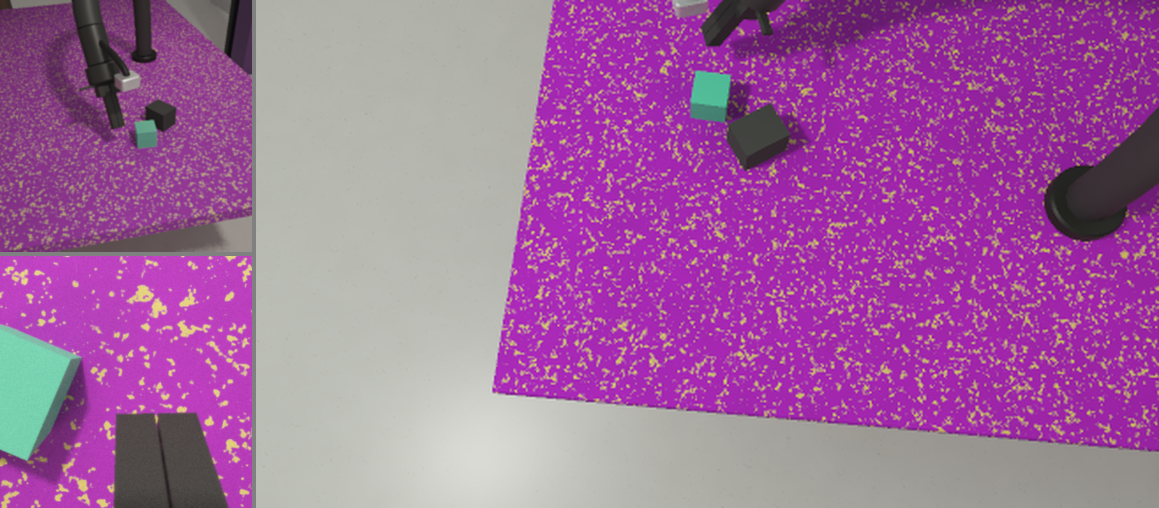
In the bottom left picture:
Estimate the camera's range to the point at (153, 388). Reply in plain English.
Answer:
Close to 161 millimeters.
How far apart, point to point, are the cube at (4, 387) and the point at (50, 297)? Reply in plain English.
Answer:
Looks like 61 millimeters.
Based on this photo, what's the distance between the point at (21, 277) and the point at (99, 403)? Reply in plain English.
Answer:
Close to 79 millimeters.
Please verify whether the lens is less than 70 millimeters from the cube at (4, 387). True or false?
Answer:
false
